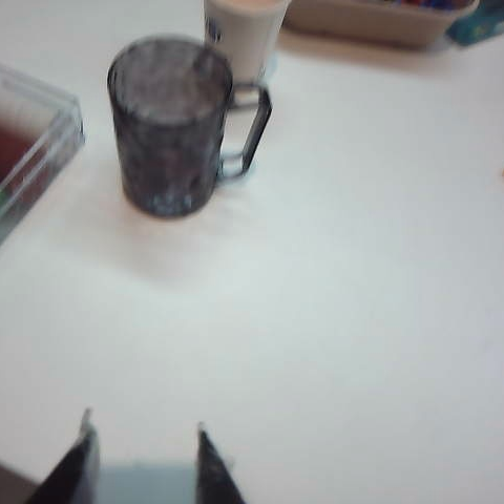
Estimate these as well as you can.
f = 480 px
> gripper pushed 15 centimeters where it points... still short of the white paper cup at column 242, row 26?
Yes
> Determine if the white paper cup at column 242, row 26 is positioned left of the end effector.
No
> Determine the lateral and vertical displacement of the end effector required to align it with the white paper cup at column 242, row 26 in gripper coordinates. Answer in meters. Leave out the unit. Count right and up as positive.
[0.041, 0.037]
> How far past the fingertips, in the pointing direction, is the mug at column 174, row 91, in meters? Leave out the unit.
0.290
